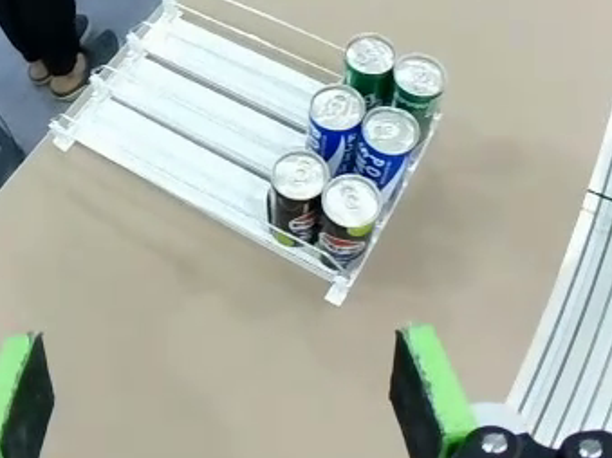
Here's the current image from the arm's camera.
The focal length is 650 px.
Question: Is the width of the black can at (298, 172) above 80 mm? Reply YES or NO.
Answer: NO

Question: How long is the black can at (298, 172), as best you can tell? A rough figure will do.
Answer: 92 mm

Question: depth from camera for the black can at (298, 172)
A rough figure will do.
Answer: 577 mm

